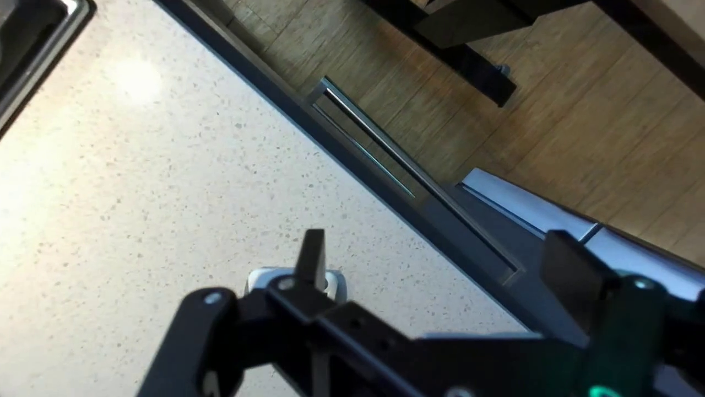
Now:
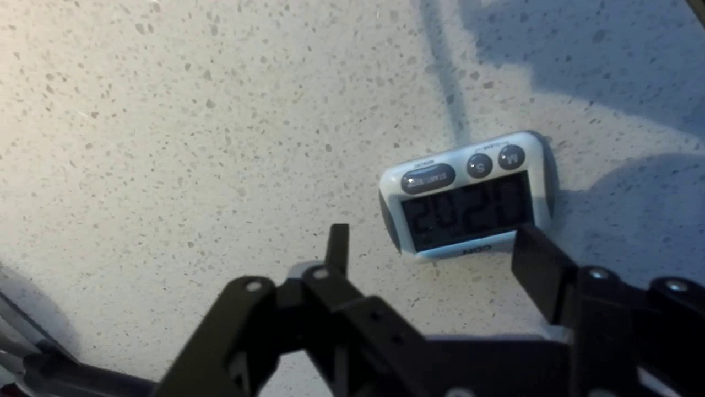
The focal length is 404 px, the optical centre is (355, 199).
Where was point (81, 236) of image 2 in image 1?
[40, 345]
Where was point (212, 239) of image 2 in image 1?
[135, 339]
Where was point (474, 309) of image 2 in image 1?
hidden
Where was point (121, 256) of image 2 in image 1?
[67, 357]
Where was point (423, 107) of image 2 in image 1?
[262, 251]
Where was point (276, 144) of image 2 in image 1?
[179, 275]
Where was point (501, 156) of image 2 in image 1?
hidden
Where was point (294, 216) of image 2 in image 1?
hidden
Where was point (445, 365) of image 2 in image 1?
on the gripper
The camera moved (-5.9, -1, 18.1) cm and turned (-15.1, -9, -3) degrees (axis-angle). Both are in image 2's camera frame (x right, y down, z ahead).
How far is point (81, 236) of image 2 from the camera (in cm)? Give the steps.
Match in image 1: (40, 345)
Lens distortion: small
Without the rotation = (40, 345) rotated by (15.1, 9, 3) degrees = (140, 212)
Shift in x = 140 − 81 = 59 px
Pixels from centre = 140 − 355 = -215 px
Depth = (focal length × move right − pixels from centre × move ahead) / shift = (404 × (-5.9) − (-215) × 18.1) / 59 = (-2383.6 − (-3891.5)) / 59 = 1507.9 / 59 = 25.6 cm
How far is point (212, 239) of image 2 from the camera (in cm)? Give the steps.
Match in image 1: (135, 339)
Lens distortion: small
Without the rotation = (135, 339) rotated by (15.1, 9, 3) degrees = (216, 213)
Shift in y = 213 − 239 = -26 px
Pixels from centre = 213 − 199 = 14 px
Depth = (focal length × move down − pixels from centre × move ahead) / shift = (404 × (-1) − 14 × 18.1) / (-26) = (-404 − 253.4) / (-26) = -657.4 / (-26) = 25.3 cm
